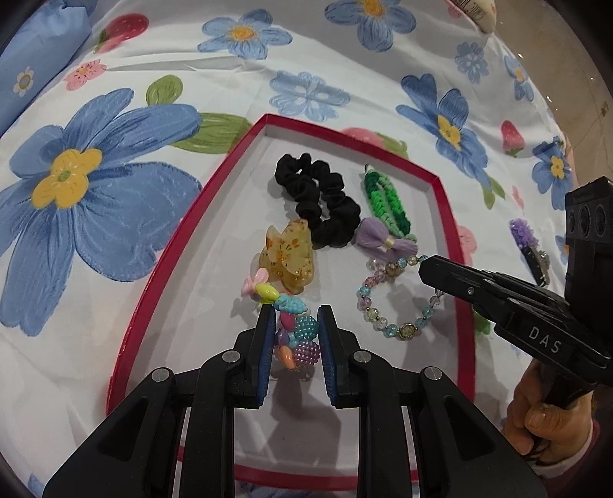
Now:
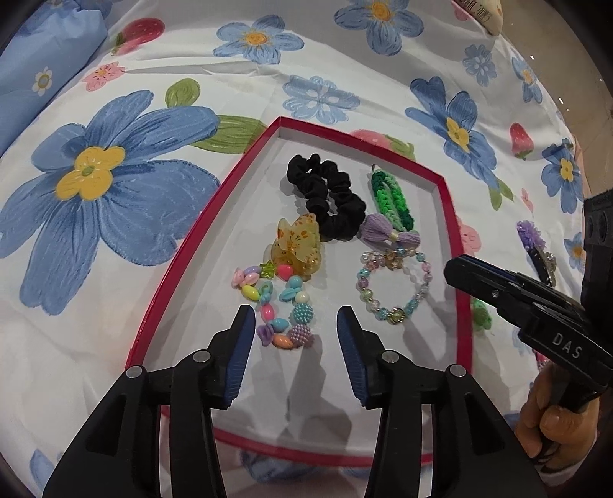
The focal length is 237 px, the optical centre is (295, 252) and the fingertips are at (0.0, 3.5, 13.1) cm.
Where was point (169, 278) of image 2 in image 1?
[150, 291]
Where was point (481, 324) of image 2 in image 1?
[481, 330]
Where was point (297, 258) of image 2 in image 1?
[289, 270]
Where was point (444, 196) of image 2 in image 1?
[440, 196]
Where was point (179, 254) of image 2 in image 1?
[159, 266]
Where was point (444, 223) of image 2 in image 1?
[441, 225]
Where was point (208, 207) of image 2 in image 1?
[189, 213]
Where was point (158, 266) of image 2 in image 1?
[136, 282]
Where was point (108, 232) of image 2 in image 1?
[83, 244]
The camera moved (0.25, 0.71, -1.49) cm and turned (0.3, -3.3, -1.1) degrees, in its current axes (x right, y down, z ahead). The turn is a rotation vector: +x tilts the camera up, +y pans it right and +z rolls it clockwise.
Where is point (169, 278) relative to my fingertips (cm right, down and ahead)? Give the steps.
Same point in image 1: (150, 291)
Lens distortion: too large to triangulate
Estimated depth ≈ 12.5 cm
Right of the camera ≈ -7.5 cm
Down from the camera ≈ 1.5 cm
From the fingertips = (right, down, depth) - fingertips = (-7.5, 1.5, 12.5) - (0.0, 3.5, 13.1) = (-7.5, -2.0, -0.6) cm
Between the fingers? no
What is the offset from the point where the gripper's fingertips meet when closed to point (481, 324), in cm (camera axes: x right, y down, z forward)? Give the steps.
Same point in image 1: (481, 330)
Lens distortion: large, but it has little effect on this depth
Without the rotation = (481, 330) rotated by (-0.3, 3.3, 1.1) degrees = (503, 339)
Shift in x = 503 - 481 = 22 px
Pixels from centre = 503 - 295 = 208 px
Depth = (focal length * move right - pixels from centre * move ahead) / shift = (237 * 0.25 - 208 * (-1.49)) / 22 = (59.25 - (-309.92)) / 22 = 369.17 / 22 = 16.8 cm
Right of the camera ≈ 18.0 cm
Down from the camera ≈ 7.0 cm
From the fingertips = (right, down, depth) - fingertips = (18.0, 7.0, 16.8) - (0.0, 3.5, 13.1) = (18.0, 3.5, 3.7) cm
Between the fingers? no
